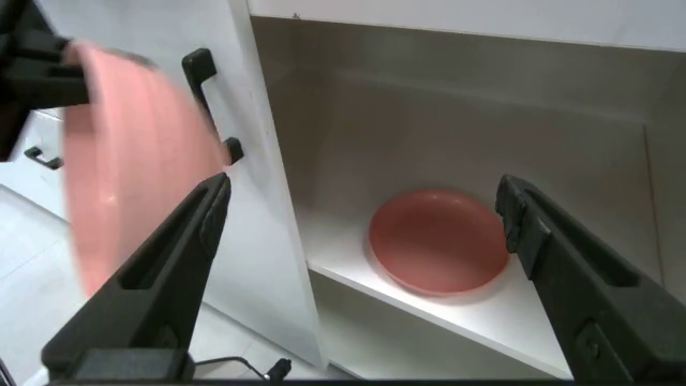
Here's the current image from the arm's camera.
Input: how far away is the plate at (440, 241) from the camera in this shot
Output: Approximately 42.1 centimeters.
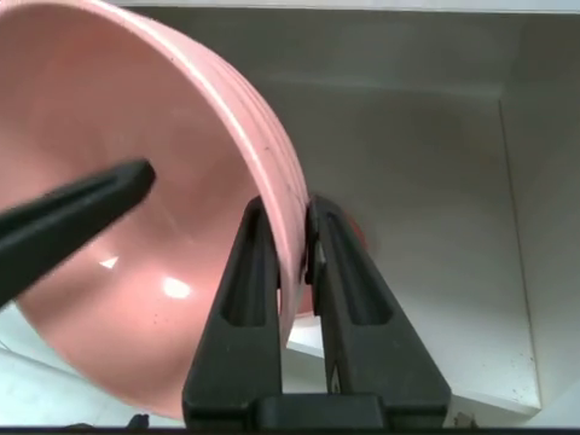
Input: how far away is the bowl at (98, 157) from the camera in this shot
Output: Approximately 16.0 centimeters.
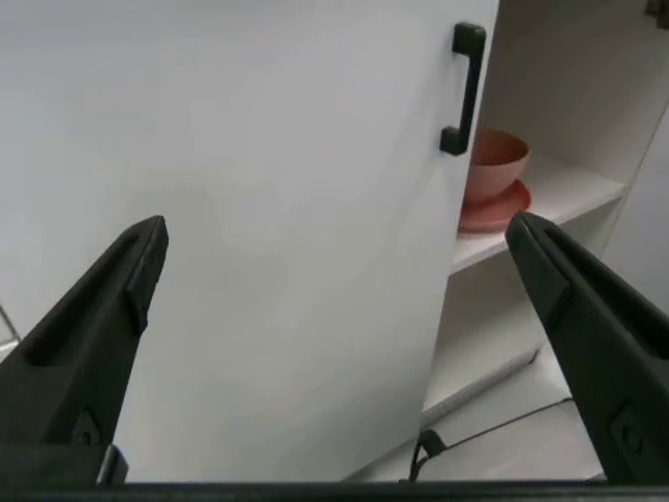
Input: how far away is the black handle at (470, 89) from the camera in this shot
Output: Approximately 36.6 centimeters.
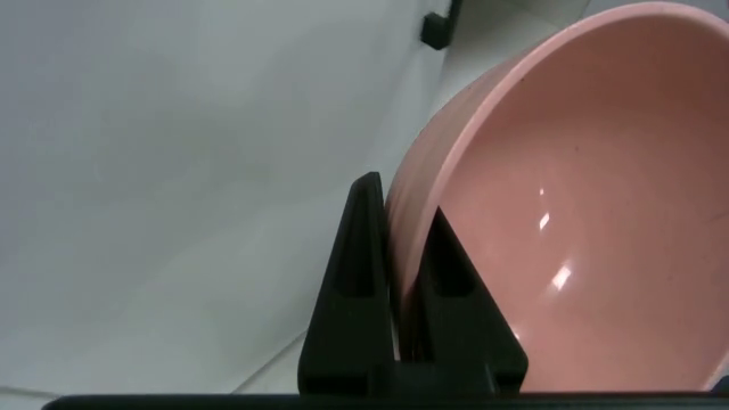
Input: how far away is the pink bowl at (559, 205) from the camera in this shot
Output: Approximately 15.7 centimeters.
